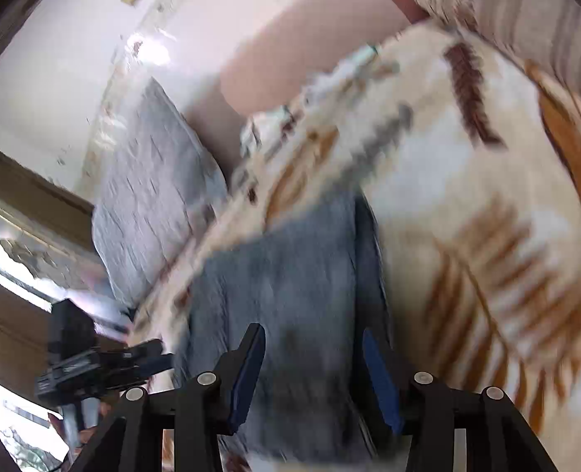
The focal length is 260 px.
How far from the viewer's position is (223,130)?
0.59 meters

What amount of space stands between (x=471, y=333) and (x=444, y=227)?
7.9 cm

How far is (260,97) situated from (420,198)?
479 millimetres

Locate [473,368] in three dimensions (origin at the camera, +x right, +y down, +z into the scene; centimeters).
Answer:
(10.3, 7.3, 10.3)

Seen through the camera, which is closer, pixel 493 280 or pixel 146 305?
pixel 493 280

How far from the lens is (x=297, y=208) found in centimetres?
31.9

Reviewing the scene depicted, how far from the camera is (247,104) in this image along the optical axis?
0.54 m

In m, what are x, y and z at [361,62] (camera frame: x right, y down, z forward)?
(0.124, -0.331, 0.388)

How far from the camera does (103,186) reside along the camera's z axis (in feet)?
1.90

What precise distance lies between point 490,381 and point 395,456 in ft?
0.24

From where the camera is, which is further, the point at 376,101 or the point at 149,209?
the point at 149,209

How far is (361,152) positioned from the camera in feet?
0.91

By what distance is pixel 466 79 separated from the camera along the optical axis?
19.7cm

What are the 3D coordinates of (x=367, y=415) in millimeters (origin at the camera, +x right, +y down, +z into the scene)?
(44, 104, 118)

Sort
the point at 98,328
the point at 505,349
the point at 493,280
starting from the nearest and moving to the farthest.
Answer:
the point at 505,349, the point at 493,280, the point at 98,328

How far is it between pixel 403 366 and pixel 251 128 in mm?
581

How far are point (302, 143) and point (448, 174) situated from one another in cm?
25.9

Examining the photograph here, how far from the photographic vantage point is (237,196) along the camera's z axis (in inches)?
19.23

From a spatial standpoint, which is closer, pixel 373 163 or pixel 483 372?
pixel 483 372

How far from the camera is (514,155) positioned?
13.4 cm

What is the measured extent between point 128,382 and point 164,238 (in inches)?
16.41

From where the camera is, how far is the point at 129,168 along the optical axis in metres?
0.52

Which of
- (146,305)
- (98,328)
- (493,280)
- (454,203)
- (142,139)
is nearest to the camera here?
(493,280)
